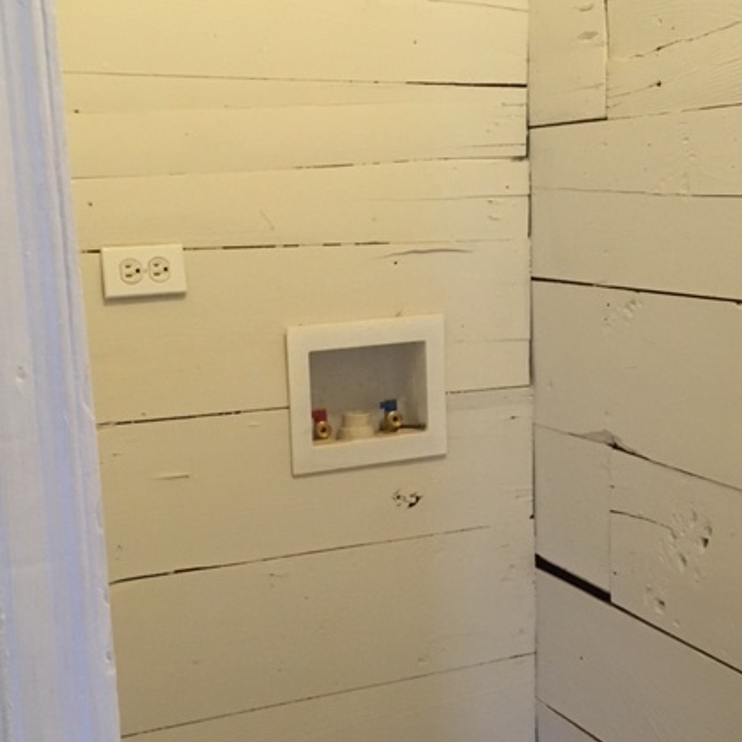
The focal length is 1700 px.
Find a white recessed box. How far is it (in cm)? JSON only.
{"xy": [363, 390], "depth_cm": 252.7}
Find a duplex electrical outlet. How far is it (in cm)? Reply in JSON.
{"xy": [144, 271], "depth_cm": 229.2}
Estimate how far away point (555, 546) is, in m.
2.557
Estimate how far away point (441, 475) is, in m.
2.536
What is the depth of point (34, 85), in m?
1.411
